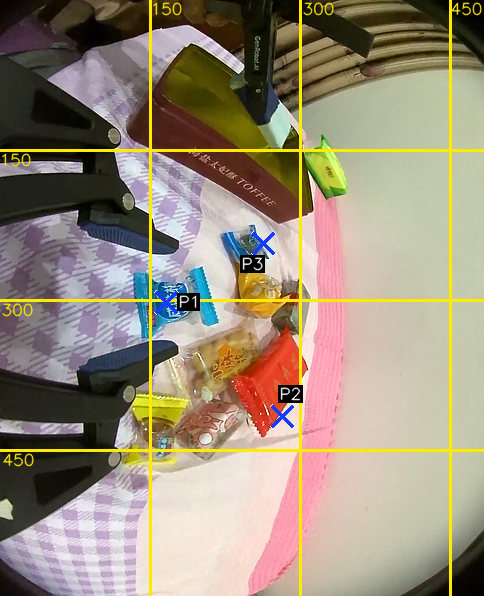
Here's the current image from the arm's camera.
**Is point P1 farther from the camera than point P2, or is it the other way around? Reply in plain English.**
Point P2 lies farther out.

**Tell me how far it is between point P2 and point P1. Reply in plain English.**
The distance is about 21.6 cm.

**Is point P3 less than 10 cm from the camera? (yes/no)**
no

